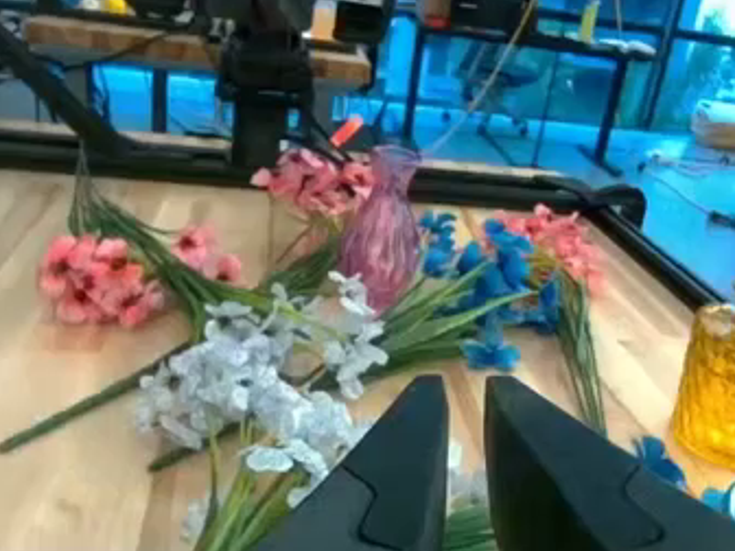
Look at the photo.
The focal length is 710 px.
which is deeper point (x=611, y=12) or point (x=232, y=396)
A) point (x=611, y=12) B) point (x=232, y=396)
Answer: A
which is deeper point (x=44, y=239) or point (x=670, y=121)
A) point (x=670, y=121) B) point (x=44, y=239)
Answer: A
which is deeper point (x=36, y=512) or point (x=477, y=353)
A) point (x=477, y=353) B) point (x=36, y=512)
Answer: A
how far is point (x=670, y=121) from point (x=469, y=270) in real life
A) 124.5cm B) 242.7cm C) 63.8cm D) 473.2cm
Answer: D
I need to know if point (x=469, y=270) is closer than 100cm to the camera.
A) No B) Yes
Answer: B
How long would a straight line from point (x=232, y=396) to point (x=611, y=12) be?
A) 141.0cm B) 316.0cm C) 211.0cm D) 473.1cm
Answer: D
